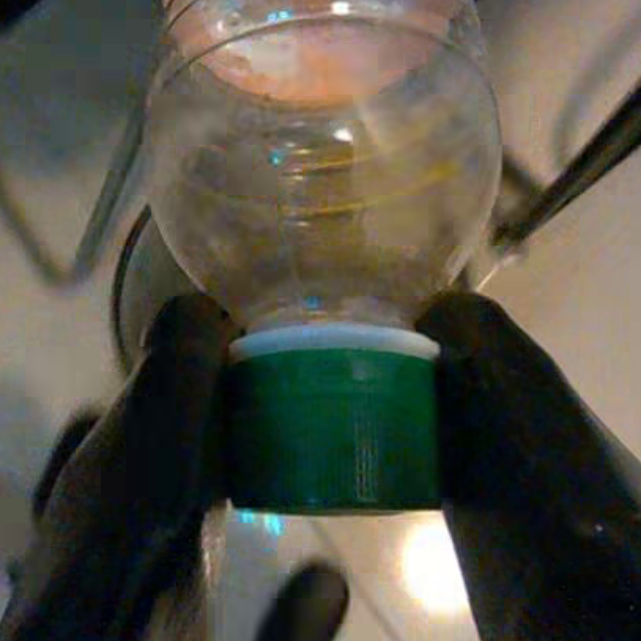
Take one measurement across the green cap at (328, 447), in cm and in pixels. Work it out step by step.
Actual span ≈ 2.1 cm
Endpoints: (327, 325), (329, 514)
Apparent span = sqrt((329 - 327)^2 + (514 - 325)^2) = 189 px
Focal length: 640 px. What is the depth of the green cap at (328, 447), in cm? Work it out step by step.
Depth = focal length * actual span / apparent span = 640 * 2.1 / 189 = 7.1 cm
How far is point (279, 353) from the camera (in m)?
0.076
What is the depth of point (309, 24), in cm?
9.6
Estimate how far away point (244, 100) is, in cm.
9.8
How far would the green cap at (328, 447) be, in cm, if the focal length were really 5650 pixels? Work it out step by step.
Depth = focal length * actual span / apparent span = 5650 * 2.1 / 189 = 62.8 cm
